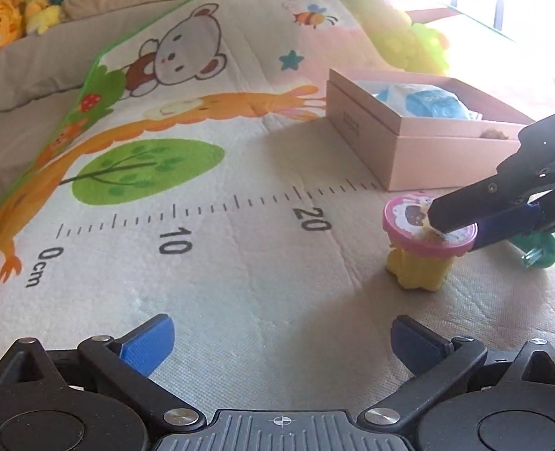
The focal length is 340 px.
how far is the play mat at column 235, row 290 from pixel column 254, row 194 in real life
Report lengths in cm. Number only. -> 10.5
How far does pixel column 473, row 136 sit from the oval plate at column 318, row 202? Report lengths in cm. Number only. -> No oval plate visible
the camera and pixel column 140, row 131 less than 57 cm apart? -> Yes
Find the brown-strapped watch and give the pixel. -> Not visible
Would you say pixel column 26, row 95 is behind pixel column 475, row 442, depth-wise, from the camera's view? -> Yes
